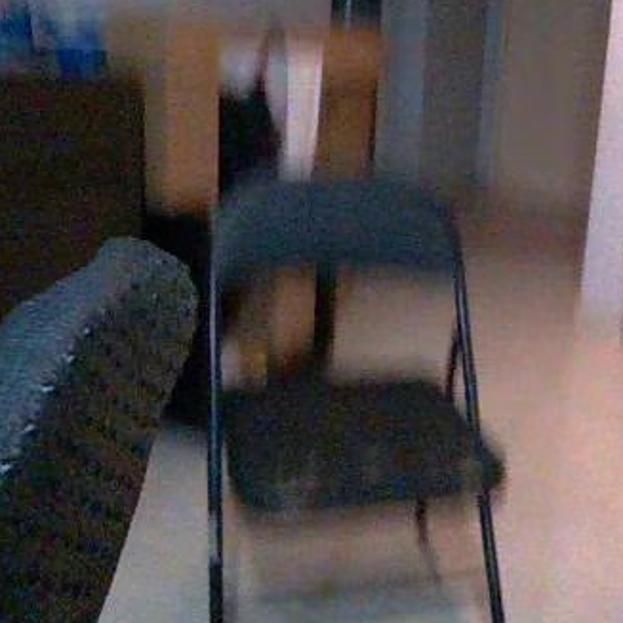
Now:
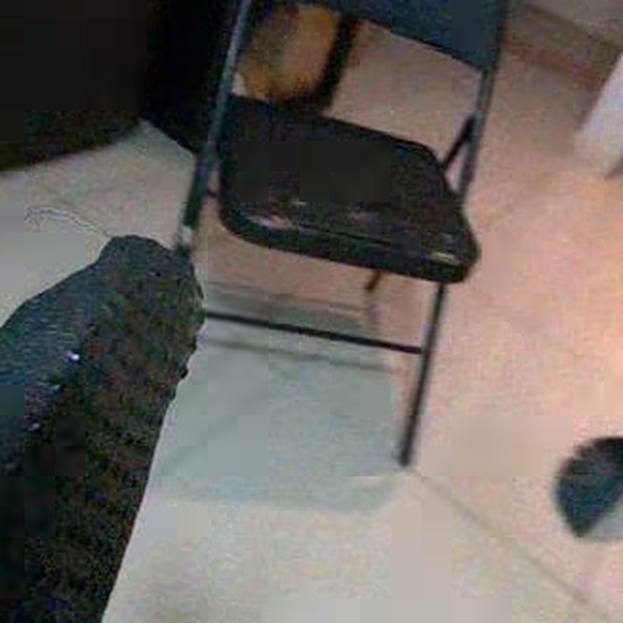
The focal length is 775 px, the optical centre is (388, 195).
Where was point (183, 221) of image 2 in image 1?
[207, 531]
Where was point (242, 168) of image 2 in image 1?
[250, 457]
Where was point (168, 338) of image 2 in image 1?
on the gripper
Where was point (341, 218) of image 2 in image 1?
[360, 479]
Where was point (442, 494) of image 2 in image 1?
out of view
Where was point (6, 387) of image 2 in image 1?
on the gripper
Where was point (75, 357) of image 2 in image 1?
on the gripper
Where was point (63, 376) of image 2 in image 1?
on the gripper
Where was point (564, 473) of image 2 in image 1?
out of view
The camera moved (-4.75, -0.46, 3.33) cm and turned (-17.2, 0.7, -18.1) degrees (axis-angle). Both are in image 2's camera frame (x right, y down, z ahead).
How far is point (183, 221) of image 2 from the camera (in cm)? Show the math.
Match in image 1: (207, 531)
Lens distortion: small
With the camera's turn undone = (207, 531) rotated by (17.2, -0.7, 18.1) degrees = (155, 216)
Parallax in x = 155 − 183 = -28 px
Pixels from centre = 155 − 388 = -233 px
Depth = (focal length × move right − pixels from centre × move ahead) / parallax = (775 × (-4.75) − (-233) × 3.33) / (-28) = (-3681.25 − (-775.89)) / (-28) = -2905.36 / (-28) = 103.8 cm
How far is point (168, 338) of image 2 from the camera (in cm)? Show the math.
Match in image 1: it moves with the camera, so can't triangulate
Estimated depth ≈ 8.9 cm
